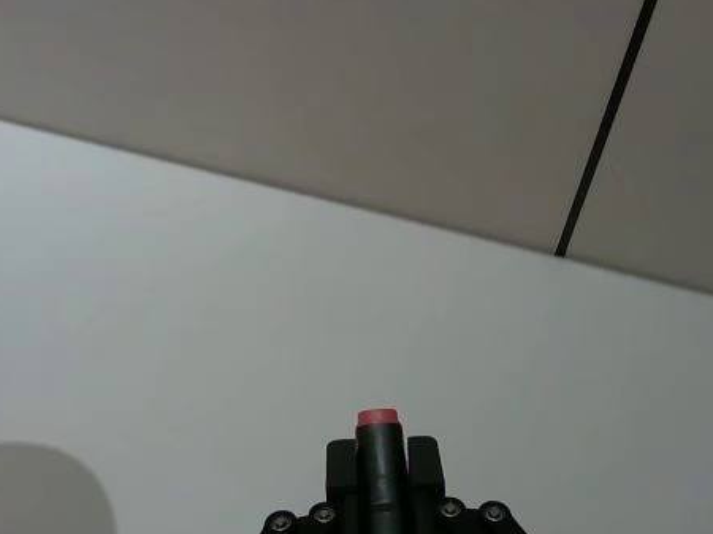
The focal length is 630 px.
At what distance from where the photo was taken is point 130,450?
0.251m

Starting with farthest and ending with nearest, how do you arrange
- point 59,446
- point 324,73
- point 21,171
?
point 21,171 > point 324,73 > point 59,446

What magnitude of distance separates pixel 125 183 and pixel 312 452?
186 mm

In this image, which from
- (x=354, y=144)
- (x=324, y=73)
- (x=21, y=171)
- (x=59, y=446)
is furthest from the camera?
(x=21, y=171)

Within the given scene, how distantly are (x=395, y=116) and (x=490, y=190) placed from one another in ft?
0.193

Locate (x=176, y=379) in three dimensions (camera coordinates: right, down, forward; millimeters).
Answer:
(-78, 49, 272)

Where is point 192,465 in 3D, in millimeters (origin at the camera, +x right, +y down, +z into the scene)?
(-65, 79, 248)

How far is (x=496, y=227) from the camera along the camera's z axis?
12.48 inches

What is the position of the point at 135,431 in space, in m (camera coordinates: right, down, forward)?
(-0.091, 0.068, 0.256)

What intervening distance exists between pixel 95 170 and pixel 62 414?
14.7 centimetres

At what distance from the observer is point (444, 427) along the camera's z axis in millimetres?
260

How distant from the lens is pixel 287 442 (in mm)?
254

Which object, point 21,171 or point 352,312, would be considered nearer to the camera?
point 352,312

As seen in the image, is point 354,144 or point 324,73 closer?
point 324,73

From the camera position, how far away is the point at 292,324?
0.289 metres

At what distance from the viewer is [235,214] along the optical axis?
328 mm

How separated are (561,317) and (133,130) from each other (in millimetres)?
250

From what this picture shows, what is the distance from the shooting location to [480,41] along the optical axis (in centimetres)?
24.8

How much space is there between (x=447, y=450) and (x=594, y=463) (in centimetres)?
6.0

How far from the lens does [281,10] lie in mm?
268

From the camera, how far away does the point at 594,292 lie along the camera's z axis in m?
0.296

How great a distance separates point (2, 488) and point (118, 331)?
77 millimetres

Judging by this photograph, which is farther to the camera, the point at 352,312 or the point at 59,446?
the point at 352,312
